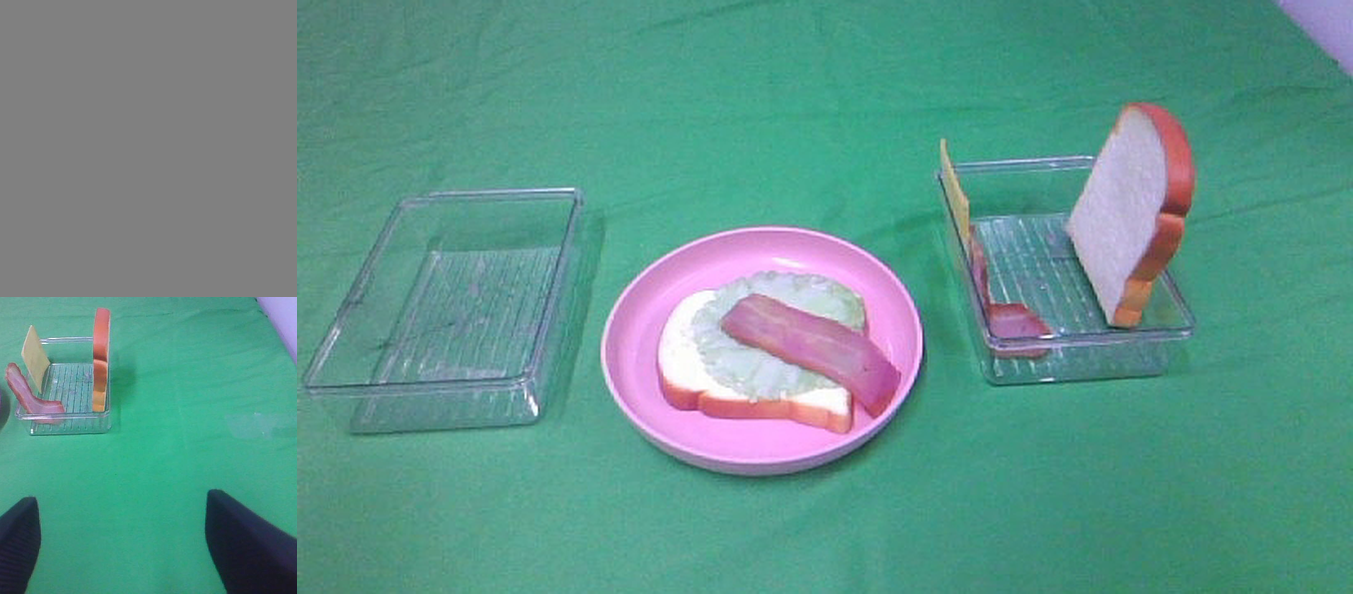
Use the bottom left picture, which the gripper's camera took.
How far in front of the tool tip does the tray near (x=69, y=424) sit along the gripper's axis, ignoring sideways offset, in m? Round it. It's 0.33 m.
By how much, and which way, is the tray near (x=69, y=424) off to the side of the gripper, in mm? Roughly 66 mm to the left.
